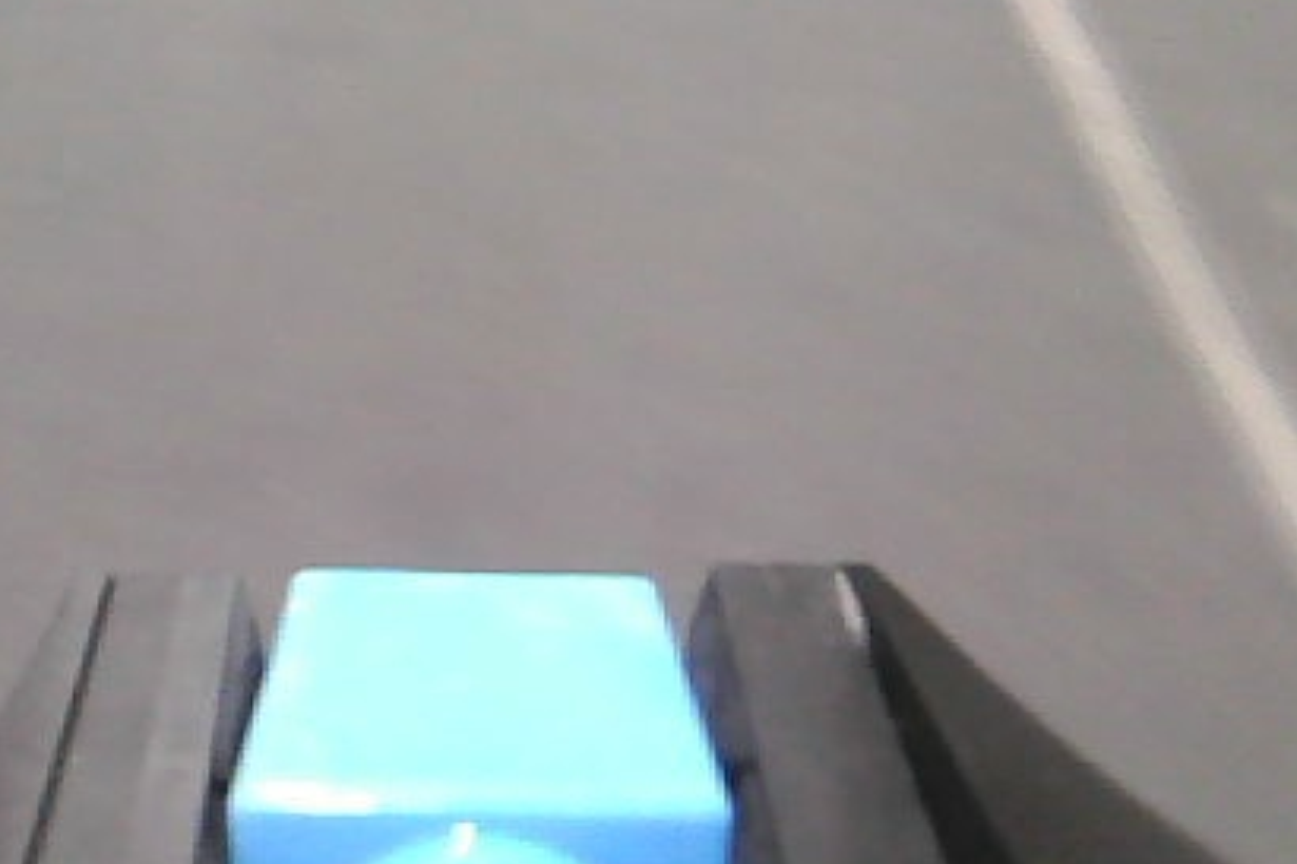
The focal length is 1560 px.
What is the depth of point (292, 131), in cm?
74.0
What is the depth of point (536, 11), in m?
0.830
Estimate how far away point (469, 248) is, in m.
0.680
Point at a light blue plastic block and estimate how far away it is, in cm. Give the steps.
Pixel: (479, 802)
Edge pixels: (231, 807), (728, 827)
Span in the image = sqrt((728 - 231)**2 + (827 - 807)**2) = 497 px
True span ~ 2.8 cm
Distance = focal length * true span / span in the image = 1560 * 2.8 / 497 = 8.8 cm
